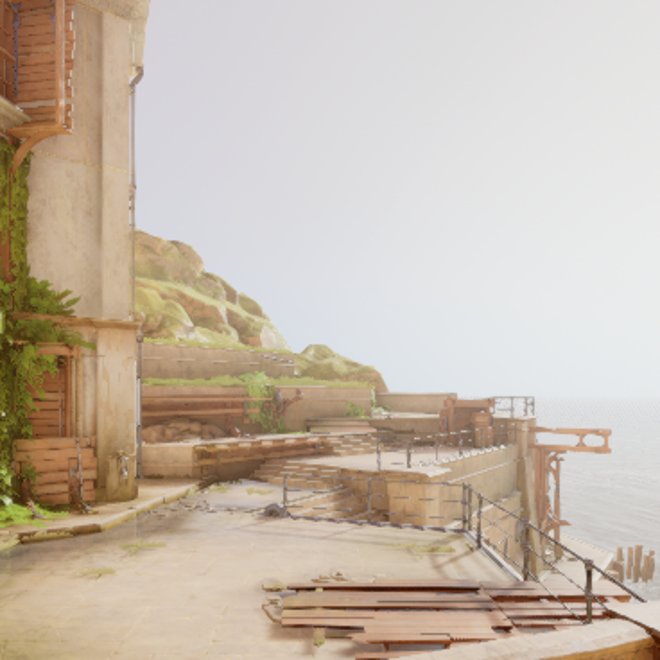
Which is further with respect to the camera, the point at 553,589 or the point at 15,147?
the point at 15,147

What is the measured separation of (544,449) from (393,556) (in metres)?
18.2

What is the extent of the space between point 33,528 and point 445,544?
8195mm

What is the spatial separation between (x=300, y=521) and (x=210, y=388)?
990 cm

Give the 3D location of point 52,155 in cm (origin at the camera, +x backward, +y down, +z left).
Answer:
(-1417, -407, 666)

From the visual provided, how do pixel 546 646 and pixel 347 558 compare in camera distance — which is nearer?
pixel 546 646

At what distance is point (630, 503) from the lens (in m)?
54.3

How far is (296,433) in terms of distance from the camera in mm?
23142

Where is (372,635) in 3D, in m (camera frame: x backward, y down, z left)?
(-6.27, 3.56, -0.48)

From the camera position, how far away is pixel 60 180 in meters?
14.2

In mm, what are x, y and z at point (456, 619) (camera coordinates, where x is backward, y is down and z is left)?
(-6758, 3611, -1556)

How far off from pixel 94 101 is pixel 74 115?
695 millimetres

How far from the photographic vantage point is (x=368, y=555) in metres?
9.92

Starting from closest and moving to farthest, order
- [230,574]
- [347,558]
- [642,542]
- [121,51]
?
1. [230,574]
2. [347,558]
3. [121,51]
4. [642,542]

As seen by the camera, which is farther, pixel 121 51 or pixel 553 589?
pixel 121 51

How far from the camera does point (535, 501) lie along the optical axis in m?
25.8

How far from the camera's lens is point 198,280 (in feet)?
119

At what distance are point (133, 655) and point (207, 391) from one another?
15.6 m

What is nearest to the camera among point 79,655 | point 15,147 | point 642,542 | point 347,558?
point 79,655

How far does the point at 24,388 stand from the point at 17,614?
272 inches

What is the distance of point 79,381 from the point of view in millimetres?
13902

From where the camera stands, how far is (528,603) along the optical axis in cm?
732

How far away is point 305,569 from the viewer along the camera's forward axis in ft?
29.7
